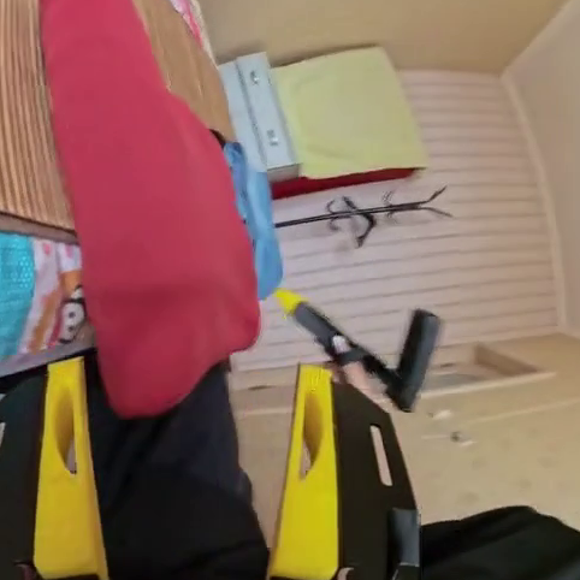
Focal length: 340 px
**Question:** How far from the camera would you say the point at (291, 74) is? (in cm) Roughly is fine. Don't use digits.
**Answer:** Two hundred twenty-nine centimetres

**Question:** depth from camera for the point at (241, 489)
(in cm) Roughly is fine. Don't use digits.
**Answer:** Forty centimetres

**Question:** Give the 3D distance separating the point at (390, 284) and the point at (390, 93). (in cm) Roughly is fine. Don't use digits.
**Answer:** One hundred forty-four centimetres

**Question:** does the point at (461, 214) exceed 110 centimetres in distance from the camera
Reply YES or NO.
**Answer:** YES

